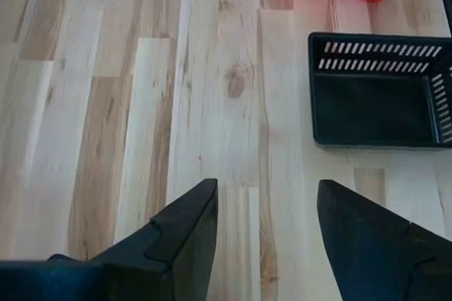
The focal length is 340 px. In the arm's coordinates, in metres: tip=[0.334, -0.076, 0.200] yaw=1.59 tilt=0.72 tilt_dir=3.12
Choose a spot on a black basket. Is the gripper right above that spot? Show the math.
Black basket: pixel (395, 99)
Where the gripper would land: (249, 242)
Gap right in the picture ≈ 0.159 m
Gap up in the picture ≈ 0.147 m
Picture right, in the arm's axes = (cos(yaw), sin(yaw)) = (cos(1.59), sin(1.59)) = (-0.019, 1.000)
Picture up, in the arm's axes = (-sin(yaw), cos(yaw)) = (-1.000, -0.019)
Move = gap right × picture right + gap up × picture up = 0.159 × (-0.019, 1.000) + 0.147 × (-1.000, -0.019) = (-0.150, 0.156) m
Target = tip + move = (0.334, -0.076) + (-0.150, 0.156) = (0.184, 0.080) m
Length of the move = √((-0.150)² + 0.156²) = 0.216 m
Lined up (within 0.02 m)? 0.216 ≥ 0.02, so no
